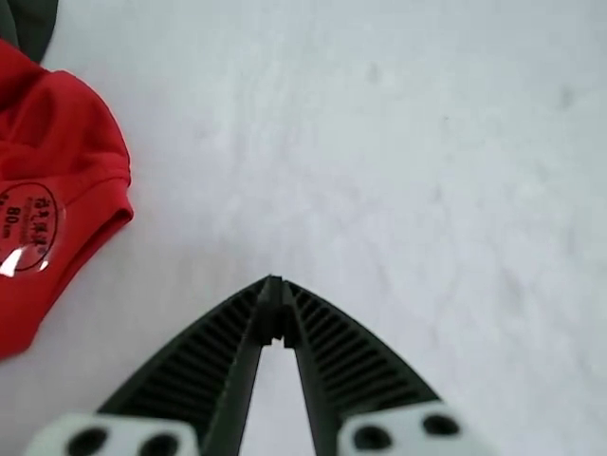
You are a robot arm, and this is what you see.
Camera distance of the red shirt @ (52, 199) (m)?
Around 0.158 m.

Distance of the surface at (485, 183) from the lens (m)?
It's 0.168 m away.

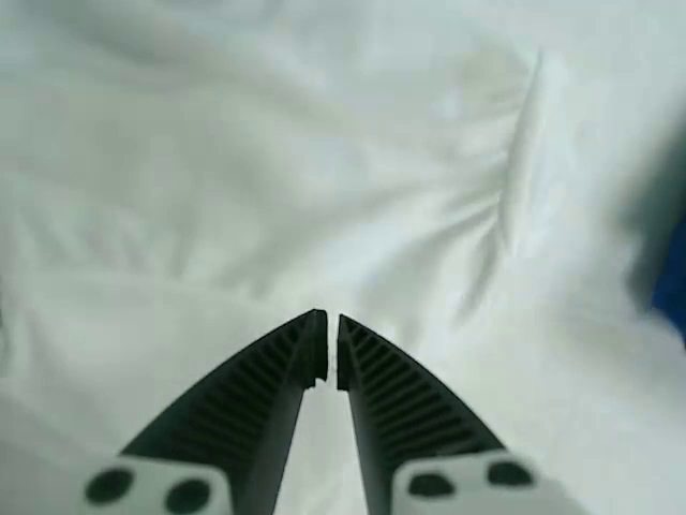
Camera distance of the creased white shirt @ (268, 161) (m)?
Around 0.171 m.

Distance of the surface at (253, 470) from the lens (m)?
It's 0.081 m away.

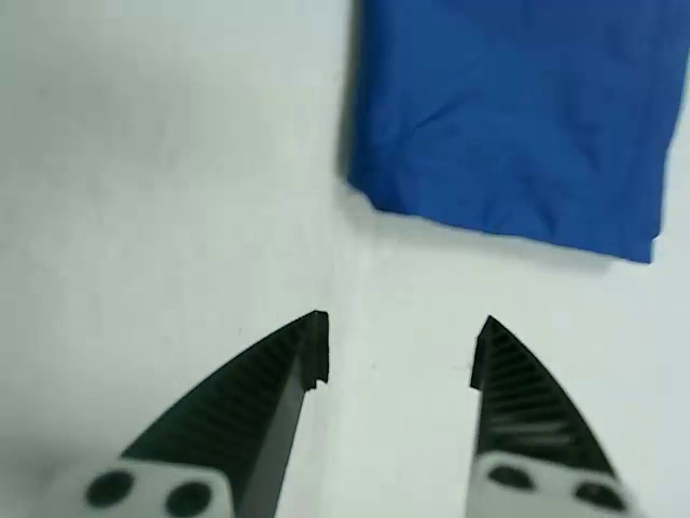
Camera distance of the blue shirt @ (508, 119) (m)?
Around 0.248 m.

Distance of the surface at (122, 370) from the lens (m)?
It's 0.263 m away.

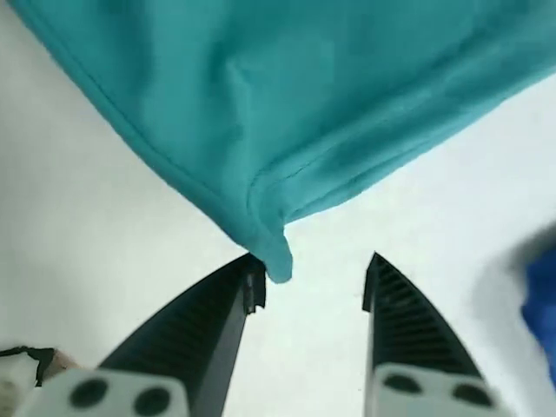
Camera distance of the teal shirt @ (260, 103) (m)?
Around 0.151 m.

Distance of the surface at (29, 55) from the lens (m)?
It's 0.149 m away.

